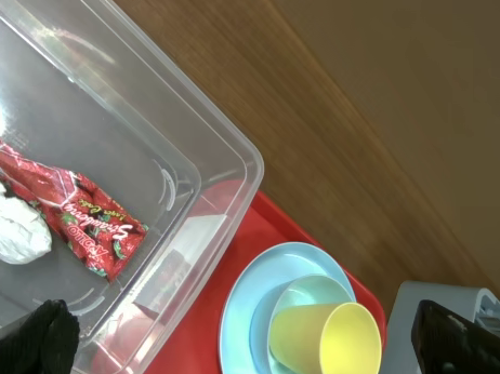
**Estimate how far the red wrapper located at x=101, y=232 sits to the left or right of the gripper tips. (in centimetres) Just the number. Use signs: + is right.**
-11.3

**What lateral offset do the fingertips have to make up to be aligned with the small pale blue bowl located at x=315, y=289, in centimetres? Just the number. Positive means right.**
+7.2

**to get to the red tray located at x=185, y=366, which way does the gripper go and how far on each axis
(in centimetres) Just the number. Positive means right and down and forward.**
-5.2, +19.8, +13.8

**The white tissue located at x=12, y=231 is to the right of the end effector, true? Return a boolean.**
False

**I need to line up with the plate located at x=293, y=259. How far sideways, in centimetres? Just the number. Use signs: + is right.**
+5.3

